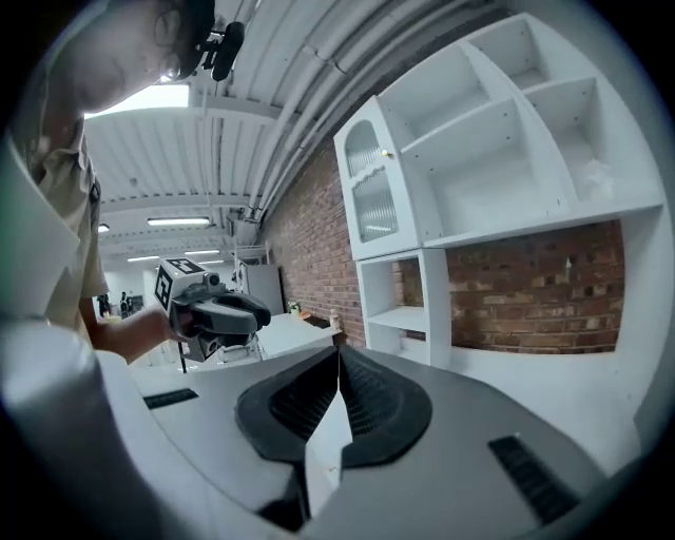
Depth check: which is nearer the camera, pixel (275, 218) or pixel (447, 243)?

Pixel (447, 243) sits closer.

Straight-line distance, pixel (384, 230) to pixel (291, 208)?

~182.3 cm

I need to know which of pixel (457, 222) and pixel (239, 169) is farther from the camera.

The farther one is pixel (239, 169).

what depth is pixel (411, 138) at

The depth is 55.3 cm.

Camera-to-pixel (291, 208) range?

The depth is 203.2 cm.

